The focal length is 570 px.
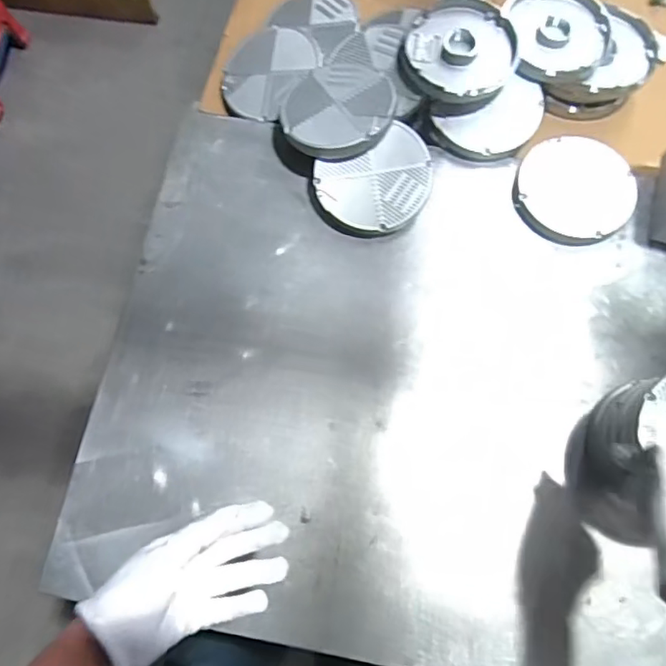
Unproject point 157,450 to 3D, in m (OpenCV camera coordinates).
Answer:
(-0.195, 0.130, 0.631)

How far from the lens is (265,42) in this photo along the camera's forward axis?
0.794 m

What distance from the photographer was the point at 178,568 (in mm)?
388

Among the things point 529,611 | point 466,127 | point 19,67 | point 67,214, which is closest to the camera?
point 529,611

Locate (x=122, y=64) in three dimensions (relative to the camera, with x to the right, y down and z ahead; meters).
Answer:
(-0.652, -0.832, 1.767)

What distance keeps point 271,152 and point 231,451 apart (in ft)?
1.277

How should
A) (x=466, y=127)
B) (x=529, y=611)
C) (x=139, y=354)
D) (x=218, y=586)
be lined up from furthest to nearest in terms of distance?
(x=466, y=127) > (x=139, y=354) > (x=529, y=611) > (x=218, y=586)

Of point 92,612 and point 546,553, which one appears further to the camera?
point 546,553

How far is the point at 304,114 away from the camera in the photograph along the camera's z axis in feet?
2.325

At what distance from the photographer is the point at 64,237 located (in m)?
1.566

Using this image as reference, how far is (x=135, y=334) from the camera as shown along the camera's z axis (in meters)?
0.666

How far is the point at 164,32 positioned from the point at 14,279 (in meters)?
0.915

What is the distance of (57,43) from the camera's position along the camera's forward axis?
1795mm

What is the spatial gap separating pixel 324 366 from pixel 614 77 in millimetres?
558

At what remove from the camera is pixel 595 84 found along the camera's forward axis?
0.777 metres

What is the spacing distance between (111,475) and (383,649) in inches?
13.25

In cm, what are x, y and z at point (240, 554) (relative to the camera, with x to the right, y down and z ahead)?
(-7.4, 17.6, 45.3)

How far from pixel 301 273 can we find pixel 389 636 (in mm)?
404

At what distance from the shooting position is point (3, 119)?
1.678 m

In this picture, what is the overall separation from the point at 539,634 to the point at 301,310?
42.1 centimetres

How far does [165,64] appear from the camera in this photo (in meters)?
1.758

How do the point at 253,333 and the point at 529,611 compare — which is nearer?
the point at 529,611

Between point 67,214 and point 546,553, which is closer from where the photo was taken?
point 546,553
